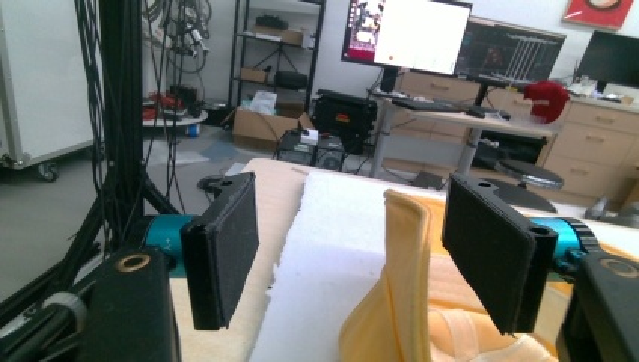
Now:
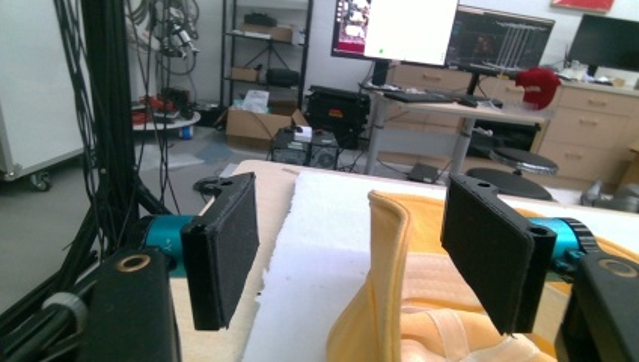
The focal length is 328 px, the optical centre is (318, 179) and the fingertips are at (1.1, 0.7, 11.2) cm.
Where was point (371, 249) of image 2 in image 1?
[386, 246]
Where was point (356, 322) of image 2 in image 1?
[371, 316]
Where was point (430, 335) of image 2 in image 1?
[441, 335]
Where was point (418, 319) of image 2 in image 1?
[430, 318]
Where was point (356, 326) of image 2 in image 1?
[371, 320]
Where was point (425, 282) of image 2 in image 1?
[435, 283]
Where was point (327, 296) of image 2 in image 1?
[338, 293]
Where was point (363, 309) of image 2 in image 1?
[379, 304]
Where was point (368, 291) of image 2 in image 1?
[383, 288]
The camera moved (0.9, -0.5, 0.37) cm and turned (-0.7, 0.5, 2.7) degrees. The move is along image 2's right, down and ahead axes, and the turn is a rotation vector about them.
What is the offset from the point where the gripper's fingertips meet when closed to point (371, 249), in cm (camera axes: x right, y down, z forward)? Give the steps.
Same point in image 1: (386, 246)
Lens distortion: small
Corrected for the turn = (386, 246) rotated by (0.7, -0.5, -2.7) degrees = (386, 239)
Shift in x = 386 - 371 = 15 px
Pixels from centre = 386 - 318 = 68 px
Depth = (focal length * move right - pixels from centre * move ahead) / shift = (328 * 0.9 - 68 * 0.37) / 15 = (295.2 - 25.16) / 15 = 270.04 / 15 = 18.0 cm
Right of the camera = (x - centre x) * depth / focal length = (371 - 318) * 18.0 / 328 = 2.9 cm
Down from the camera = (y - centre y) * depth / focal length = (249 - 179) * 18.0 / 328 = 3.8 cm
Offset = (right, down, depth) - fingertips = (2.9, 3.8, 18.0) - (1.1, 0.7, 11.2) = (1.8, 3.1, 6.8) cm
Is that point where the fingertips would close? no
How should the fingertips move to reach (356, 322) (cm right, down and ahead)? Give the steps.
Same point in image 1: (371, 316)
Lens distortion: small
Corrected for the turn = (371, 316) rotated by (0.7, -0.5, -2.7) degrees = (374, 309)
Shift in x = 374 - 356 = 18 px
Pixels from centre = 374 - 318 = 56 px
Depth = (focal length * move right - pixels from centre * move ahead) / shift = (328 * 0.9 - 56 * 0.37) / 18 = (295.2 - 20.72) / 18 = 274.48 / 18 = 15.2 cm
Right of the camera = (x - centre x) * depth / focal length = (356 - 318) * 15.2 / 328 = 1.8 cm
Down from the camera = (y - centre y) * depth / focal length = (322 - 179) * 15.2 / 328 = 6.6 cm
Offset = (right, down, depth) - fingertips = (1.8, 6.6, 15.2) - (1.1, 0.7, 11.2) = (0.7, 5.9, 4.0) cm
Is that point where the fingertips would close? no
